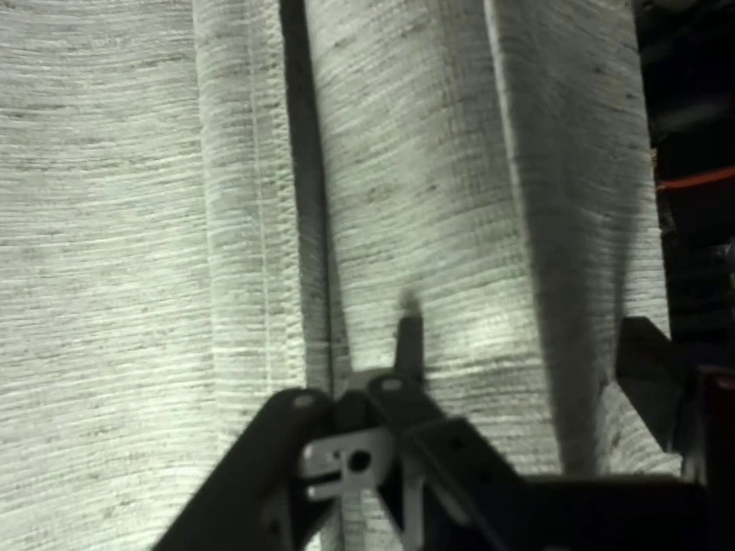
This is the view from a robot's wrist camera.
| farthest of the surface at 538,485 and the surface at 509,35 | the surface at 509,35 |
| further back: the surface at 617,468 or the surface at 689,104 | the surface at 689,104 |
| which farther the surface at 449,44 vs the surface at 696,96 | the surface at 696,96 |
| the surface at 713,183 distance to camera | 2.828 m |
